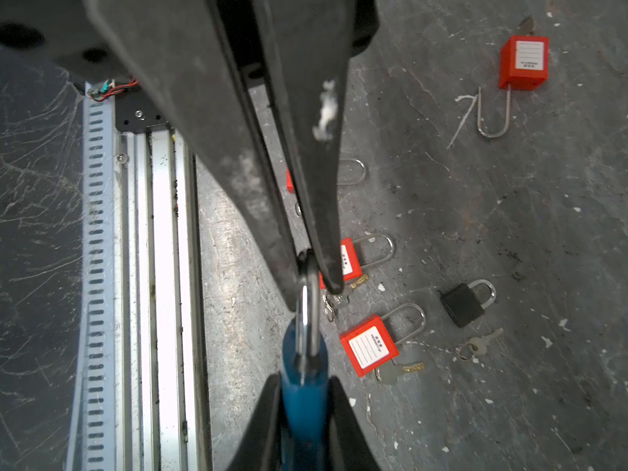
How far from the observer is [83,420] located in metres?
0.274

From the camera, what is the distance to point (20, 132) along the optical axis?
0.319 metres

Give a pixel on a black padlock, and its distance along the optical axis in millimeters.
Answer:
[464,305], 272 millimeters

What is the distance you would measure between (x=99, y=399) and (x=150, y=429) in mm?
64

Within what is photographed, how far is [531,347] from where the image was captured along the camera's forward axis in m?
0.274

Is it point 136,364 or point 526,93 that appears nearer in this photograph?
point 136,364

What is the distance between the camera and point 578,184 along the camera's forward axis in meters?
0.293

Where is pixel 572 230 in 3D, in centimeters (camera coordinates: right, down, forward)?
(26.8, -0.5, 28.8)

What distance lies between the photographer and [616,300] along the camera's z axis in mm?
278

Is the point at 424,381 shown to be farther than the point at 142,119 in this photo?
No

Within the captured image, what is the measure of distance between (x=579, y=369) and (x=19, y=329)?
0.596 metres

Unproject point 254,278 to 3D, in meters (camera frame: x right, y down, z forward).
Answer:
(-0.067, 0.045, 0.291)

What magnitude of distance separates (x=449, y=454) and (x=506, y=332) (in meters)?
0.125

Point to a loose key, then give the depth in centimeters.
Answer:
[481, 342], 27.5 centimeters

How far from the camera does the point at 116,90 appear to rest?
1.018 feet

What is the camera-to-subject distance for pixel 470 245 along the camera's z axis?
289mm

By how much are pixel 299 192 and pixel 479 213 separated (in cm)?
29.0

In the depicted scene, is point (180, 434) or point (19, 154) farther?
point (19, 154)

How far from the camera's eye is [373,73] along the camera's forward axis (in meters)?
0.317
